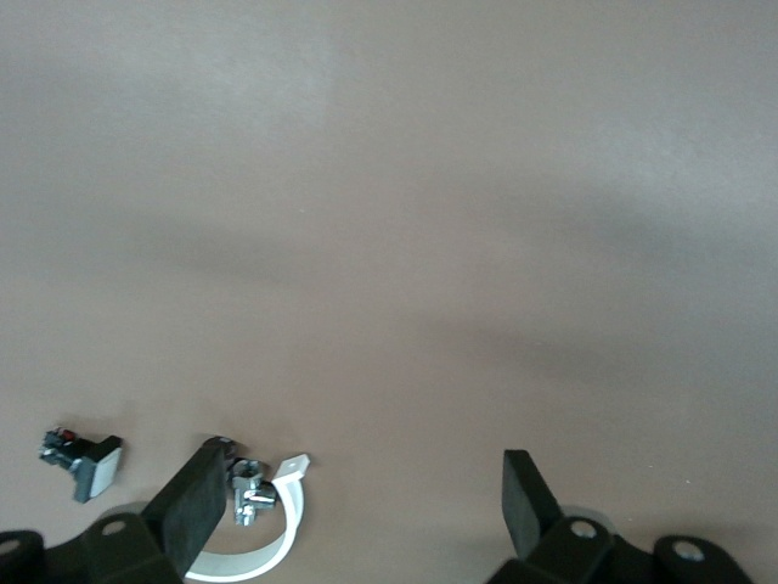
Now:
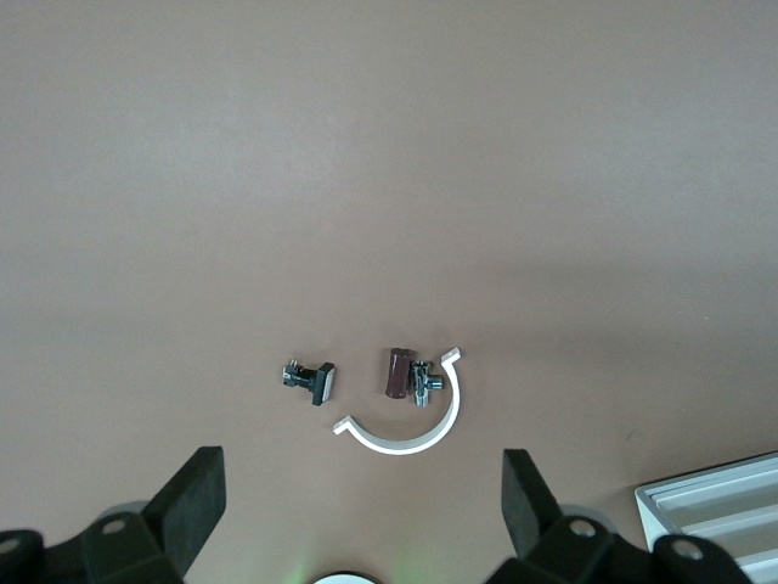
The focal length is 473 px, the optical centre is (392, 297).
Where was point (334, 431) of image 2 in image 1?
hidden
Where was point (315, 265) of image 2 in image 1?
[98, 295]
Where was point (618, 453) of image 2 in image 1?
out of view
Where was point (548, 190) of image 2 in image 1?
[489, 252]
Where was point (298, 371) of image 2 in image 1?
[62, 445]
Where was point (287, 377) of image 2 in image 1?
[45, 452]
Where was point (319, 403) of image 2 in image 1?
[84, 500]
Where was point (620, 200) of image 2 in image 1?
[602, 291]
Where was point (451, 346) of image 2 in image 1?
[298, 450]
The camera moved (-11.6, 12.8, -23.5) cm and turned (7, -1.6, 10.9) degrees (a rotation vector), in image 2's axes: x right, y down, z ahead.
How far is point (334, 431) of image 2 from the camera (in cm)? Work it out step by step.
Same point in image 1: hidden, so can't triangulate
Estimated depth ≈ 63.3 cm
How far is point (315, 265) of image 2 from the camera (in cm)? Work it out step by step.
Same point in image 1: (98, 295)
Lens distortion: small
With the camera's turn undone = (98, 295) rotated by (-7, 1.6, -10.9) degrees = (122, 407)
Disparity in x = 122 - 315 = -193 px
Pixels from centre = 122 - 392 = -270 px
Depth = (focal length × move right - pixels from centre × move ahead) / disparity = (473 × (-11.6) - (-270) × (-23.5)) / (-193) = (-5486.8 - 6345) / (-193) = -11831.8 / (-193) = 61.3 cm
